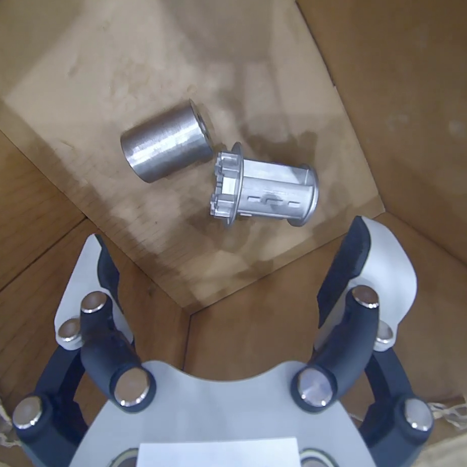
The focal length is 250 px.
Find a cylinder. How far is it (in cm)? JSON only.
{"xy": [173, 140], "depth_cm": 15.1}
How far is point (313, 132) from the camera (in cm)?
18.6
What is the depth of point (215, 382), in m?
0.06
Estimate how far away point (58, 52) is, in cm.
15.6
